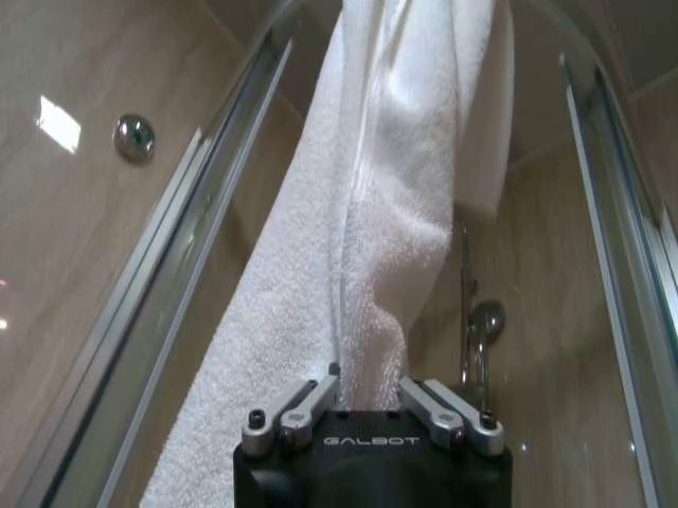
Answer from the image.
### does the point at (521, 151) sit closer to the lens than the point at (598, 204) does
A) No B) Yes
A

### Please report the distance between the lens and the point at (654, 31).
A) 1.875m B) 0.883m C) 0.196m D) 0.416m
B

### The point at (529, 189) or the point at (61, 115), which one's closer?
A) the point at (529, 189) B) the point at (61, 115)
B

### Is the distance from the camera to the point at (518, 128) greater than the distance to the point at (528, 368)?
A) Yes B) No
A

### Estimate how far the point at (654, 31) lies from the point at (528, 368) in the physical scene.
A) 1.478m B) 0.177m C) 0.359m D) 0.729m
D

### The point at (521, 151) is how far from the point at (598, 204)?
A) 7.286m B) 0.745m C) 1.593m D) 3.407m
B

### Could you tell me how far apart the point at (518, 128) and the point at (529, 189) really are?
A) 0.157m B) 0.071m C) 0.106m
A

